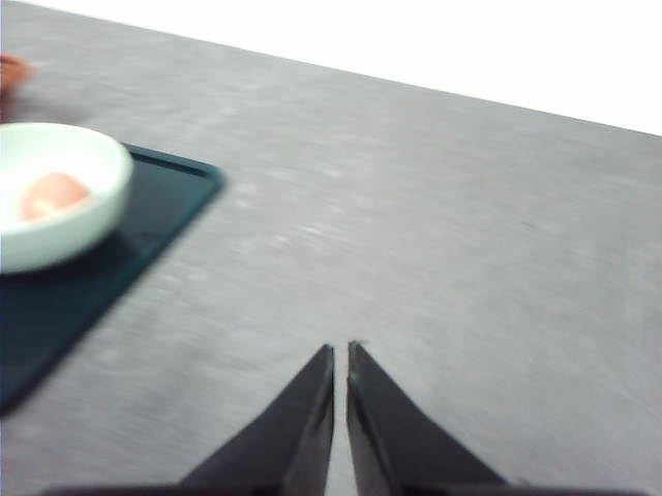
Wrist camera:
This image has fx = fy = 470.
Input: Any idea how far the spot at 18,210 is from the egg at 52,192? Round it.
Output: About 5cm
